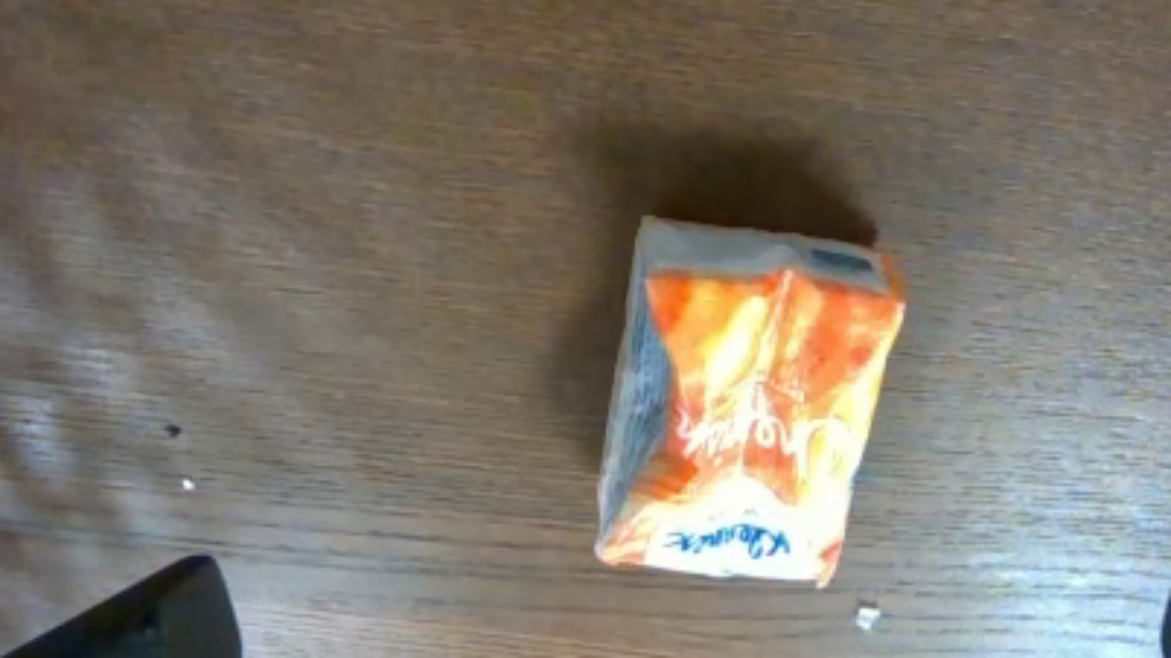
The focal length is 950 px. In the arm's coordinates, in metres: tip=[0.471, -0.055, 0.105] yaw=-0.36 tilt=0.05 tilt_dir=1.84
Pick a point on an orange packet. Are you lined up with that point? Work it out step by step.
Orange packet: at (767, 312)
Where the gripper would land: (719, 264)
Offset right in the picture ≈ 0.009 m
Offset up in the picture ≈ -0.008 m
Picture right, in the arm's axes = (cos(yaw), sin(yaw)) = (cos(-0.36), sin(-0.36)) = (0.936, -0.352)
Picture up, in the arm's axes = (-sin(yaw), cos(yaw)) = (0.352, 0.936)
Move = offset right × picture right + offset up × picture up = 0.009 × (0.936, -0.352) + (-0.008) × (0.352, 0.936) = (0.006, -0.011) m
New position = tip + move = (0.471, -0.055) + (0.006, -0.011) = (0.477, -0.066) m
Distance to move = √(0.006² + (-0.011)²) = 0.013 m
Lined up (within 0.02 m)? 0.013 < 0.02, so yes
